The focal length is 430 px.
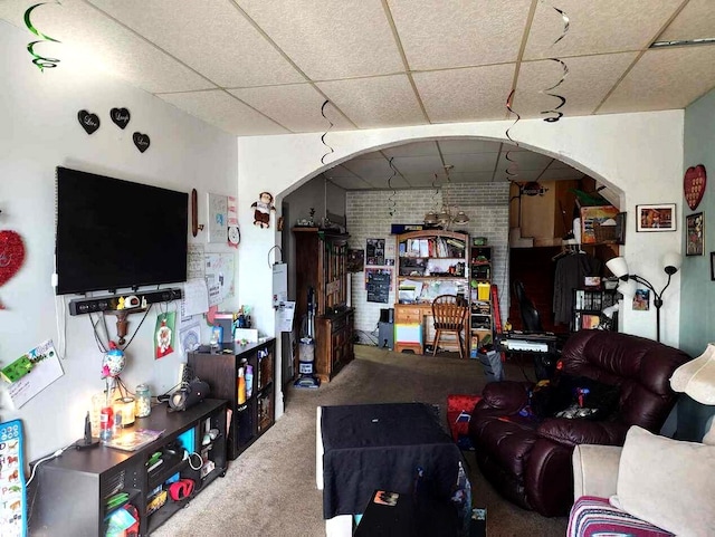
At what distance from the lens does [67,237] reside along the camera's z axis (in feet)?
7.07

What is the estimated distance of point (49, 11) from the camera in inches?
71.7

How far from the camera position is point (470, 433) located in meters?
3.08

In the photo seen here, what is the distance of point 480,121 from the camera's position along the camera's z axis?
3307mm

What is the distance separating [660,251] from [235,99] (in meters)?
3.14

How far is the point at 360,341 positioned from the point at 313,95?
5.02m

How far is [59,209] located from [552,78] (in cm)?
273

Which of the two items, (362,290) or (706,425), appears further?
(362,290)

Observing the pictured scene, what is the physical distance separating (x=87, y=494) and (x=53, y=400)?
0.51 meters

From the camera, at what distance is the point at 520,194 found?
21.6 feet

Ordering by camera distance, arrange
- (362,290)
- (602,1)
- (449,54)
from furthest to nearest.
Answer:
1. (362,290)
2. (449,54)
3. (602,1)

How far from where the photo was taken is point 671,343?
3062mm

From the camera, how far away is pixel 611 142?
3.11m

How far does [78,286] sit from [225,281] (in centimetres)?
146

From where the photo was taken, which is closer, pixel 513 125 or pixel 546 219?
pixel 513 125

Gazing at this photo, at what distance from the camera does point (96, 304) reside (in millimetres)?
2338

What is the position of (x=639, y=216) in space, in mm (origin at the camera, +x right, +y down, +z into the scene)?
(2013, -375, 3074)

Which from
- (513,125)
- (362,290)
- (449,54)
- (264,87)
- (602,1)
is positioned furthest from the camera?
(362,290)

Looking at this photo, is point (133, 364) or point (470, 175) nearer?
point (133, 364)

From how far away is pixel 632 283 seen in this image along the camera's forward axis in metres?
3.10

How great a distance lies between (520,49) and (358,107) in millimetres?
1172

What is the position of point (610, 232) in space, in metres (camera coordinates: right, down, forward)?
(2.04, -0.29, 3.48)

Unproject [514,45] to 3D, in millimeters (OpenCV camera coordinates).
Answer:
(757, -1078, 2078)
